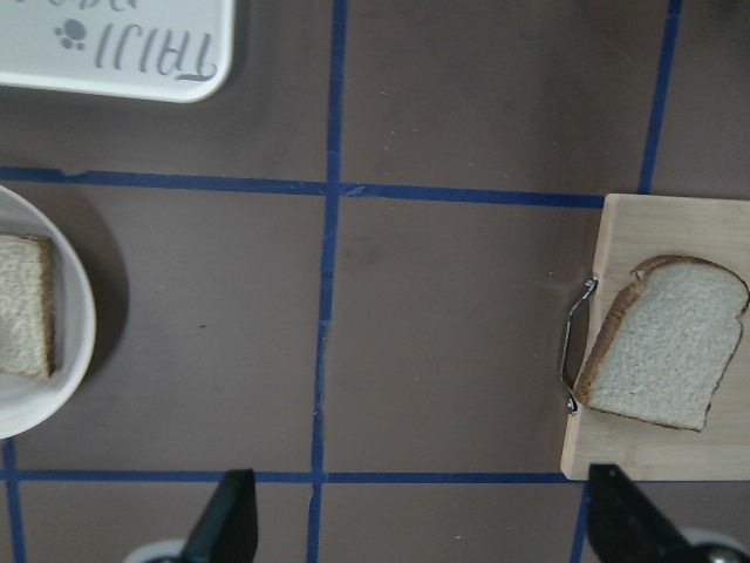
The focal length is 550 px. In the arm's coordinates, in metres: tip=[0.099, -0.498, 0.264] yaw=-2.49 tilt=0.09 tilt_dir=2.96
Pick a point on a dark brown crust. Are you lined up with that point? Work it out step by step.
Dark brown crust: pixel (634, 290)
Where the gripper would land: (371, 294)
Error right in the image ≈ 0.197 m
Error up in the image ≈ 0.002 m
Image right, in the arm's axes = (cos(yaw), sin(yaw)) = (cos(-2.49), sin(-2.49)) = (-0.795, -0.606)
Image up, in the arm's axes = (-sin(yaw), cos(yaw)) = (0.606, -0.795)
Move = error right * image right + error up * image up = 0.197 * (-0.795, -0.606) + 0.002 * (0.606, -0.795) = (-0.155, -0.121) m
Target = tip + move = (0.099, -0.498) + (-0.155, -0.121) = (-0.056, -0.619) m
Length of the move = sqrt((-0.155)^2 + (-0.121)^2) = 0.197 m
Lined up (within 0.02 m)? 0.197 >= 0.02, so no
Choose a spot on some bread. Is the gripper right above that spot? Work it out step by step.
Bread: pixel (670, 333)
Where the gripper would land: (371, 294)
Error right in the image ≈ 0.228 m
Error up in the image ≈ -0.033 m
Image right, in the arm's axes = (cos(yaw), sin(yaw)) = (cos(-2.49), sin(-2.49)) = (-0.795, -0.606)
Image up, in the arm's axes = (-sin(yaw), cos(yaw)) = (0.606, -0.795)
Move = error right * image right + error up * image up = 0.228 * (-0.795, -0.606) + (-0.033) * (0.606, -0.795) = (-0.201, -0.112) m
Target = tip + move = (0.099, -0.498) + (-0.201, -0.112) = (-0.102, -0.610) m
Length of the move = sqrt((-0.201)^2 + (-0.112)^2) = 0.230 m
Lined up (within 0.02 m)? 0.230 >= 0.02, so no
